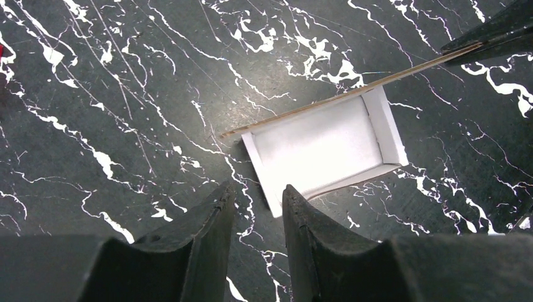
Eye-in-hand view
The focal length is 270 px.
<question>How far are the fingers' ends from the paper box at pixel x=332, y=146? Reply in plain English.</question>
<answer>Roughly 138 millimeters.</answer>
